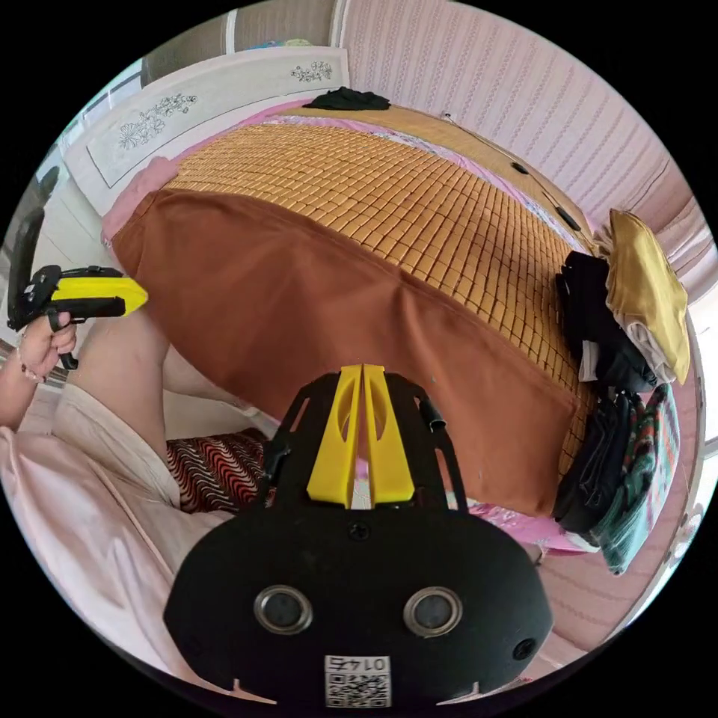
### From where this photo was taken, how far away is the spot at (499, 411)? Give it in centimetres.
28.0 centimetres

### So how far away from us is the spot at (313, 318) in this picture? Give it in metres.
0.274 metres

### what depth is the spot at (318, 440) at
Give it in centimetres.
7.4 centimetres

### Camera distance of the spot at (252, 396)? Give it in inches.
9.7 inches

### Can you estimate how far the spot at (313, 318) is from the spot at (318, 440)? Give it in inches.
8.8 inches

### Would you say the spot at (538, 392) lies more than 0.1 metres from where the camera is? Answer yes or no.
Yes

